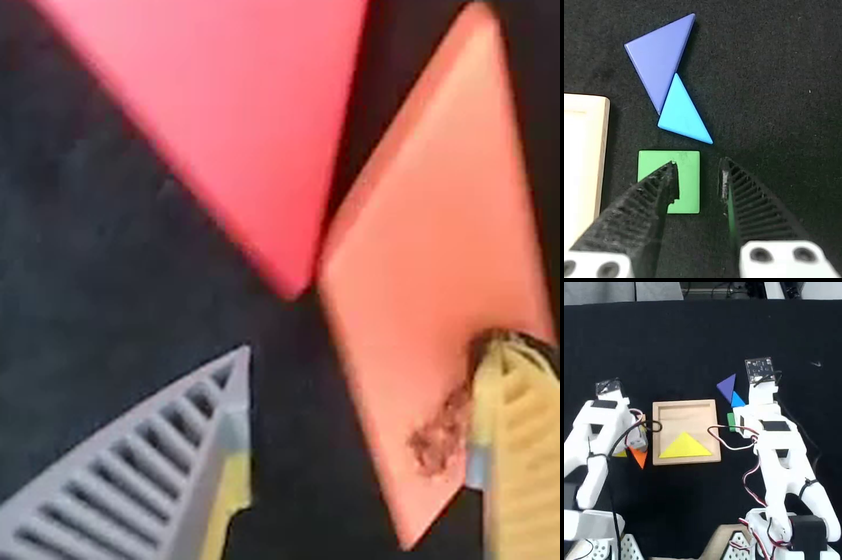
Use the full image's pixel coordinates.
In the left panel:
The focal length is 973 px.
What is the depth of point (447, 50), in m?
0.106
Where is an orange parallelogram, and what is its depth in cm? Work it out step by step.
Pixel: (426, 267)
Edges: (320, 297), (539, 258)
Apparent size = √((539 − 320)² + (297 − 258)²) = 222 px
Physical size ≈ 2.7 cm
Distance = focal length × physical size / apparent size = 973 × 2.7 / 222 = 11.8 cm
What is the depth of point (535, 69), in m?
0.107
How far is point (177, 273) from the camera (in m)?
0.120
